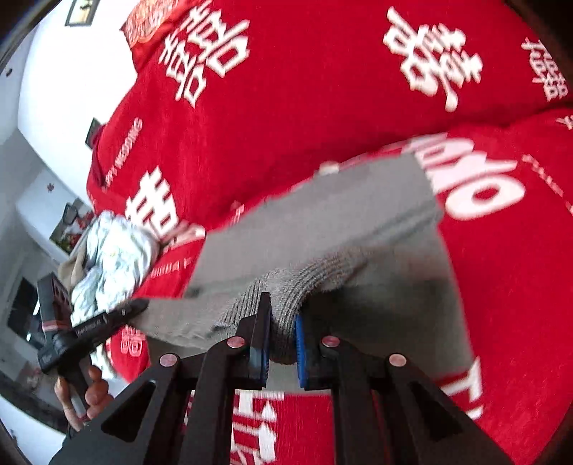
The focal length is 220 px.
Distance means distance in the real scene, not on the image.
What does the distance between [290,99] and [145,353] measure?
62.4 cm

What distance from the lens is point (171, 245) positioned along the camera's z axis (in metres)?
0.739

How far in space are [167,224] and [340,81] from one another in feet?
2.122

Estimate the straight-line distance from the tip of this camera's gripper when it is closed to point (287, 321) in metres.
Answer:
0.031

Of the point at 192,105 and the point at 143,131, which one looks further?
the point at 143,131

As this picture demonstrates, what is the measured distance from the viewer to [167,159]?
1.768 ft

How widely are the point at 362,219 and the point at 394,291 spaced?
0.112m

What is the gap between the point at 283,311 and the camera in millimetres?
101

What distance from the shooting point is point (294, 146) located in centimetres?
38.3

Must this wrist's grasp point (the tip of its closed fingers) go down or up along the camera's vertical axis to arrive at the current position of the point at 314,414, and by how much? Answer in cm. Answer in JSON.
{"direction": "down", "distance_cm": 11.3}

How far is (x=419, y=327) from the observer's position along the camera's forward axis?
0.138 m

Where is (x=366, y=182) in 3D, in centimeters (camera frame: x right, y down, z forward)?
(12.8, -9.1, 30.0)

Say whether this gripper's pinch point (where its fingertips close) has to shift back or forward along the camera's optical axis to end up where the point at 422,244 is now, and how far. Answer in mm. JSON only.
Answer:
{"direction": "forward", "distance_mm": 49}

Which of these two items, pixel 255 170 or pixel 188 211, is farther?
pixel 188 211

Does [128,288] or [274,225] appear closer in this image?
[274,225]

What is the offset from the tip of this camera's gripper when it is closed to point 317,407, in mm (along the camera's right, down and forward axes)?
(31, 107, 23)

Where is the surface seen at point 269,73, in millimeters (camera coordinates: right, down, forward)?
(-21, -314, 316)

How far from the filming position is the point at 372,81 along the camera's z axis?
0.264 meters

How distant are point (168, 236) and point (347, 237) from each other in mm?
673

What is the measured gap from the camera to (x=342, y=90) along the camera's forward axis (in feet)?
0.957

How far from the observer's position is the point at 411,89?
9.69 inches

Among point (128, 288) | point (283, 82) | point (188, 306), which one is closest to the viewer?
point (188, 306)

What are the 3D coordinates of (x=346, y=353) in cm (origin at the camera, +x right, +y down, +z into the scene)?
(2.3, 3.8, 6.8)

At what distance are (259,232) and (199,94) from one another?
1.135 ft

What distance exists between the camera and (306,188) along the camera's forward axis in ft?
1.347

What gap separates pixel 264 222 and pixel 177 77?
0.426 metres

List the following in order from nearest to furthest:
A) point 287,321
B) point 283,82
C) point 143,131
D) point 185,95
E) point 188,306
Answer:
point 287,321 → point 188,306 → point 283,82 → point 185,95 → point 143,131
